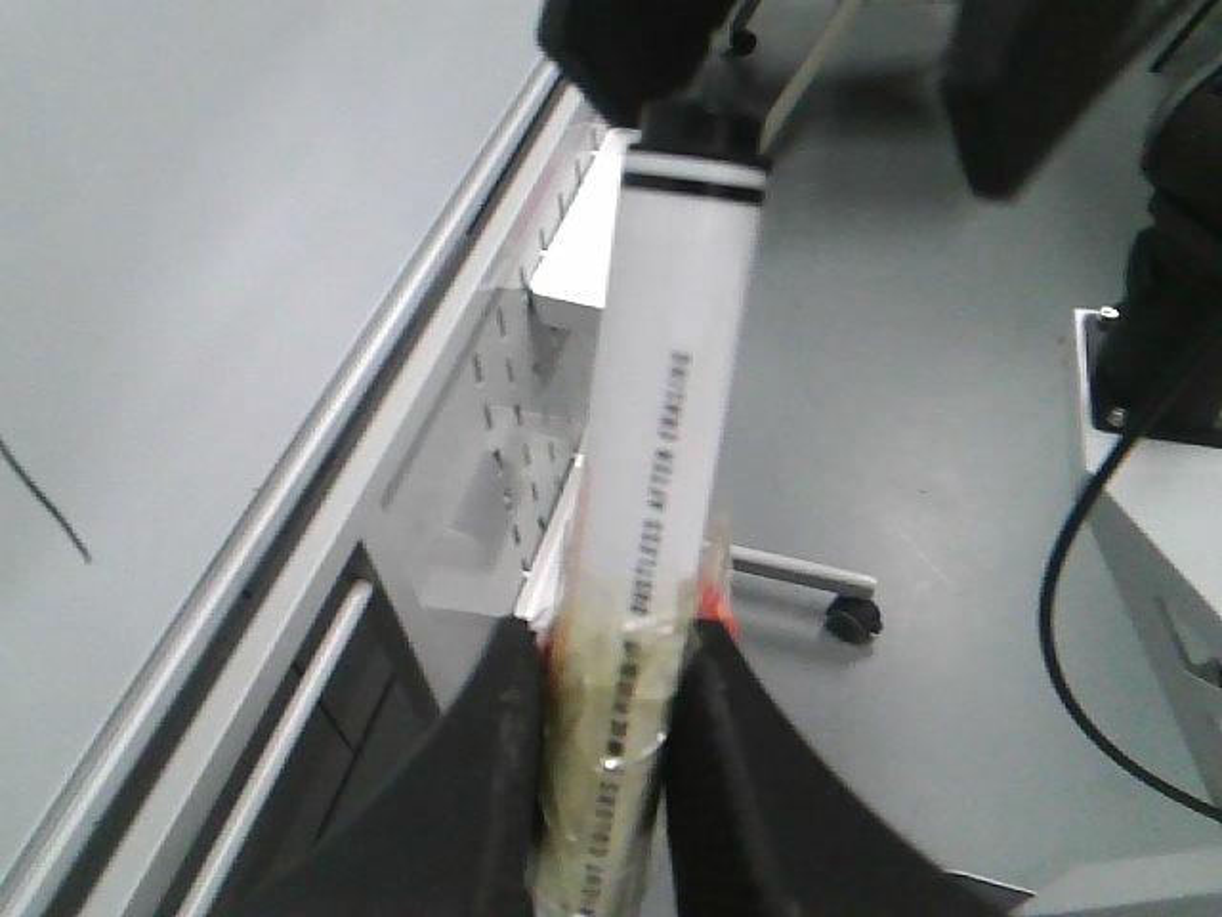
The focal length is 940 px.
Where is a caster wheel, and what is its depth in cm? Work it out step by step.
Location: (854, 619)
Opposite edges: (828, 618), (881, 624)
Span in pixels = √((881 − 828)² + (624 − 618)²) = 53 px
True span ≈ 6.3 cm
Distance = focal length × true span ÷ span in pixels = 940 × 6.3 ÷ 53 = 111.7 cm
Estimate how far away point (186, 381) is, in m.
0.289
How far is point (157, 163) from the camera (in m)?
0.262
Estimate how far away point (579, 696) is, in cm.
10.1
